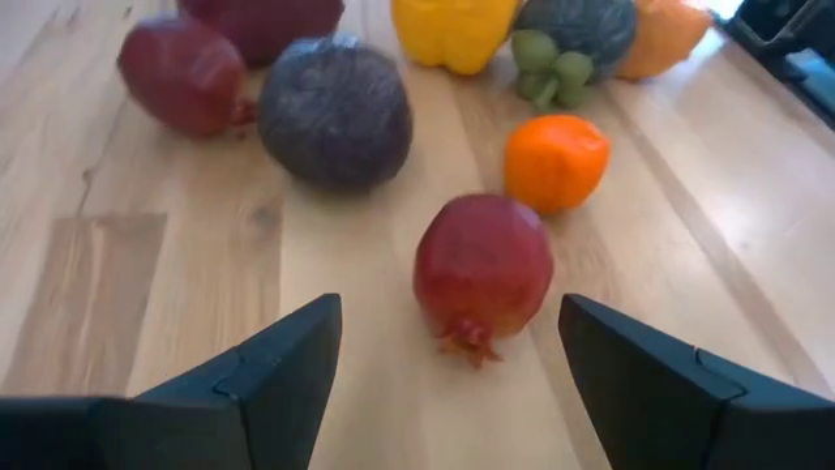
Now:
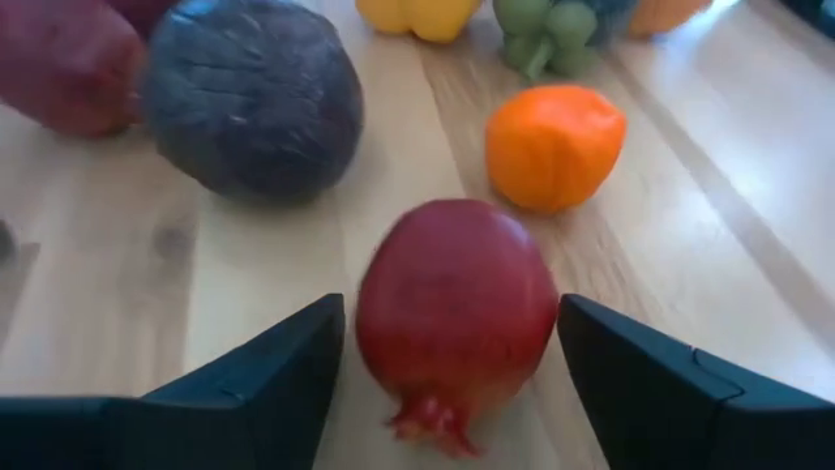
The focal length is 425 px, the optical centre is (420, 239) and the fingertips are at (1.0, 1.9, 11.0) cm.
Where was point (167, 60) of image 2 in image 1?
[283, 86]
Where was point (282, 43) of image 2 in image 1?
[365, 78]
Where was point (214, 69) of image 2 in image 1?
[316, 94]
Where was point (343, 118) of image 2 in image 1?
[401, 132]
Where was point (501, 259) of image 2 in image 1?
[517, 233]
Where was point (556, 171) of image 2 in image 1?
[557, 181]
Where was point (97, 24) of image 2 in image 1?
[218, 56]
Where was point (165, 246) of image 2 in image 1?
[259, 221]
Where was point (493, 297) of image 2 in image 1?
[512, 260]
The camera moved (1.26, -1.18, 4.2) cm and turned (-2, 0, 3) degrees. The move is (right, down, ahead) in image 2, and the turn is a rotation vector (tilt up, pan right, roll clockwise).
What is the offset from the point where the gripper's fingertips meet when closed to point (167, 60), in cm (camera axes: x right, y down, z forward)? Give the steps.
In image 1: (283, 86)
Lens distortion: small
Corrected for the turn = (283, 86) rotated by (2, 0, -3) degrees = (273, 77)
Shift in x = 273 − 167 = 106 px
Pixels from centre = 273 − 420 = -147 px
Depth = (focal length × move right − pixels from centre × move ahead) / shift = (425 × 1.26 − (-147) × 4.2) / 106 = (535.5 − (-617.4)) / 106 = 1152.9 / 106 = 10.9 cm
Right of the camera = (x − centre x) × depth / focal length = (167 − 420) × 10.9 / 425 = -6.5 cm
Down from the camera = (y − centre y) × depth / focal length = (60 − 239) × 10.9 / 425 = -4.6 cm
Offset = (right, down, depth) − fingertips = (-6.5, -4.6, 10.9) − (1.0, 1.9, 11.0) = (-7.5, -6.5, -0.1) cm
If I closed now, would that point be between the fingertips? no
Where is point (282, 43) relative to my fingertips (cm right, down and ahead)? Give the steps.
In image 1: (365, 78)
Lens distortion: small
Corrected for the turn = (365, 78) rotated by (2, 0, -3) degrees = (355, 64)
Shift in x = 355 − 282 = 73 px
Pixels from centre = 355 − 420 = -65 px
Depth = (focal length × move right − pixels from centre × move ahead) / shift = (425 × 1.26 − (-65) × 4.2) / 73 = (535.5 − (-273)) / 73 = 808.5 / 73 = 11.1 cm
Right of the camera = (x − centre x) × depth / focal length = (282 − 420) × 11.1 / 425 = -3.6 cm
Down from the camera = (y − centre y) × depth / focal length = (43 − 239) × 11.1 / 425 = -5.1 cm
Offset = (right, down, depth) − fingertips = (-3.6, -5.1, 11.1) − (1.0, 1.9, 11.0) = (-4.6, -7.0, 0.1) cm
If I closed now, would that point be between the fingertips? no
